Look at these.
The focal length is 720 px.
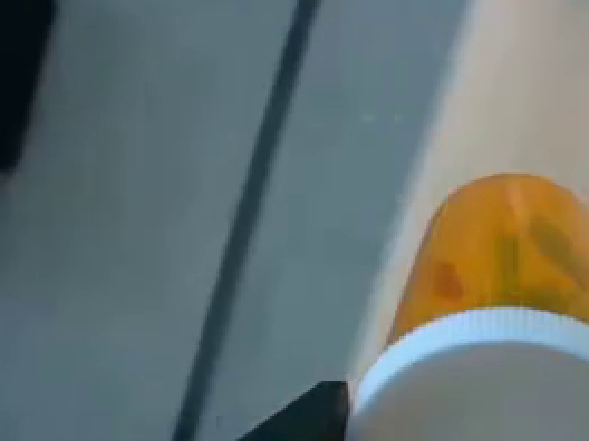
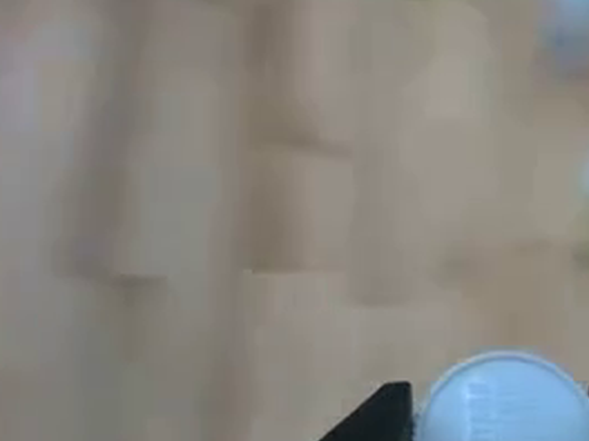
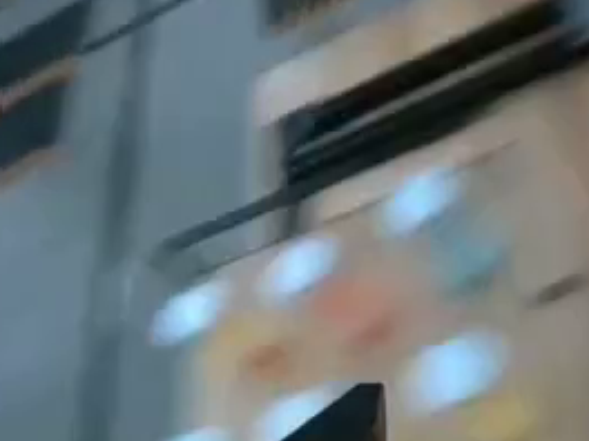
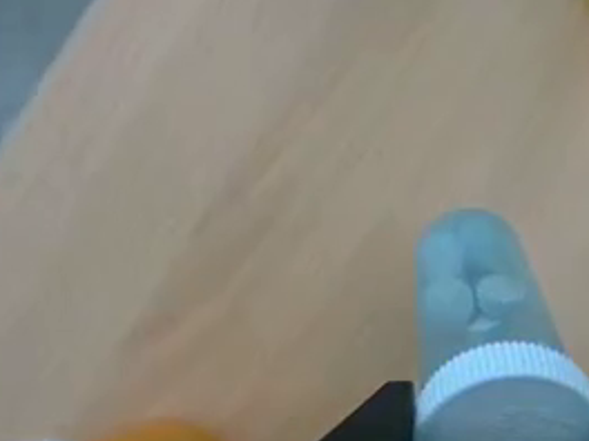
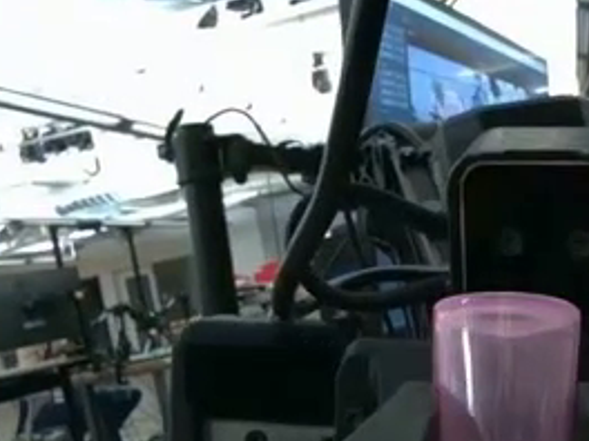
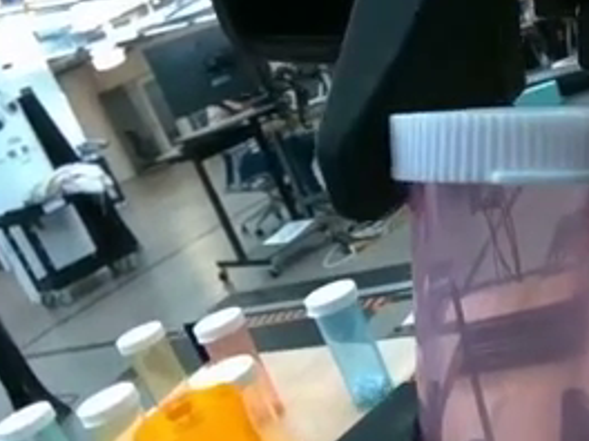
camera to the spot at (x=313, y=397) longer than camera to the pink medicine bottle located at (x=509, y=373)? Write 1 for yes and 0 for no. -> 1
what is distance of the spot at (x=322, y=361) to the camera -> ~0.44 meters
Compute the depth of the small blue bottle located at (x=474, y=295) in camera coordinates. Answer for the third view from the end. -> ~0.11 meters
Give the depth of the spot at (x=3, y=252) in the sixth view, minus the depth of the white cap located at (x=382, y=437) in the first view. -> 5.39 meters
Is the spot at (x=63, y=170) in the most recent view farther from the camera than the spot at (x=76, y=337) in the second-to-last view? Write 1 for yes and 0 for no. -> 1
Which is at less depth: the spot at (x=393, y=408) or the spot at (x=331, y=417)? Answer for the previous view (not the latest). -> the spot at (x=393, y=408)
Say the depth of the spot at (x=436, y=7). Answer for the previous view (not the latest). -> ~0.91 meters
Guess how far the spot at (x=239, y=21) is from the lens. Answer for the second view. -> ~0.44 meters
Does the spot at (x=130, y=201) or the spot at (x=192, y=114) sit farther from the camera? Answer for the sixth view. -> the spot at (x=130, y=201)
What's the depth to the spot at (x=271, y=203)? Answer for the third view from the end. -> ~0.17 meters
